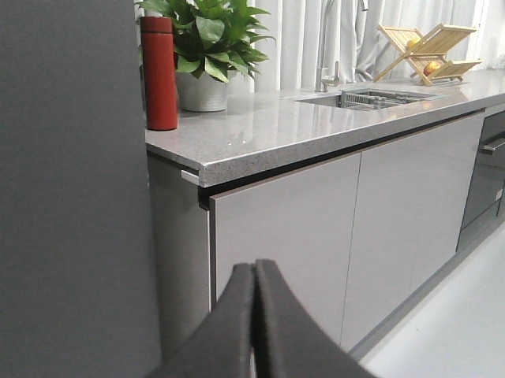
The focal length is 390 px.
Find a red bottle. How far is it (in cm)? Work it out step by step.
Position in the image: (160, 70)
Opposite edges: (155, 16), (162, 130)
Span in pixels = √((162 − 155)² + (130 − 16)²) = 114 px
True span ≈ 24.4 cm
Depth = focal length × true span ÷ span in pixels = 390 × 24.4 ÷ 114 = 83.5 cm
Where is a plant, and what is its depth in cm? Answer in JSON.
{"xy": [210, 32], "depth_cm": 100.4}
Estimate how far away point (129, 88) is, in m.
0.598
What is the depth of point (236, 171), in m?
0.738
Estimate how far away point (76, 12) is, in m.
0.516
